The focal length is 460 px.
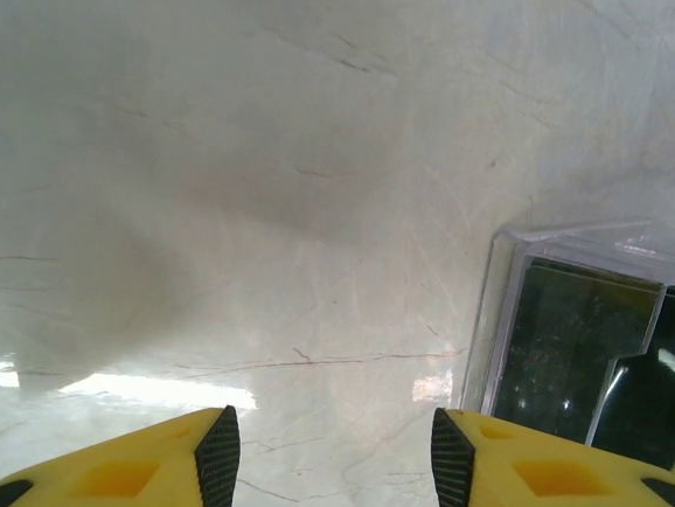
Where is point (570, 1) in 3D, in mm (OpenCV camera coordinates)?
(70, -76, 138)

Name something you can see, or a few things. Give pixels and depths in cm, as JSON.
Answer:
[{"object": "table", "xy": [257, 212], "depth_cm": 11.0}]

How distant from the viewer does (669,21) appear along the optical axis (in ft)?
0.536

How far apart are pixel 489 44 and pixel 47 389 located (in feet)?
0.464

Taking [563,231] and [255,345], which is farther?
[563,231]

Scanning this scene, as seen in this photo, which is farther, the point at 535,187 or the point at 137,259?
the point at 535,187

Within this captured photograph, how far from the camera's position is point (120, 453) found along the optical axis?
6.9 centimetres

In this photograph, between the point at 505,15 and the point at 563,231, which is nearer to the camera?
the point at 505,15

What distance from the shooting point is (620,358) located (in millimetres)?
136

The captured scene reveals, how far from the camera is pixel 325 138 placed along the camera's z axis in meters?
0.113

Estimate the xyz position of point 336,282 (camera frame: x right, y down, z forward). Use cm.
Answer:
(0.0, 0.8, 12.8)

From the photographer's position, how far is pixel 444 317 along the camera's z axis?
0.501 feet

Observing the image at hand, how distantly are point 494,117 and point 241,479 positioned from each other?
0.131 m

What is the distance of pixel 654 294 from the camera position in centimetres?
12.8

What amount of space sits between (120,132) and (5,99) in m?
0.019

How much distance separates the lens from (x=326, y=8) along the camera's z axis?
0.103m

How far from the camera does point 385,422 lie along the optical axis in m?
0.155

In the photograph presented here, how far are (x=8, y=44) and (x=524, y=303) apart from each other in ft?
0.522
